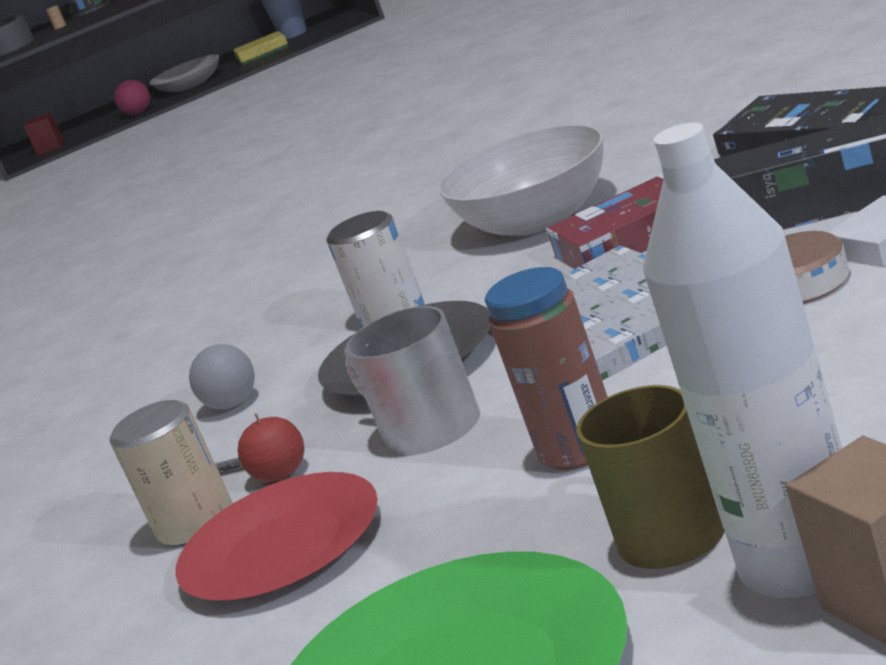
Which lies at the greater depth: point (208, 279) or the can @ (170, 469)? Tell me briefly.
It's point (208, 279).
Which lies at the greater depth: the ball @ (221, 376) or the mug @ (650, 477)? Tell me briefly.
It's the ball.
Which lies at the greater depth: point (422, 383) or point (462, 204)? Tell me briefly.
It's point (462, 204).
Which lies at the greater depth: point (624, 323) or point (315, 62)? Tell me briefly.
It's point (315, 62).
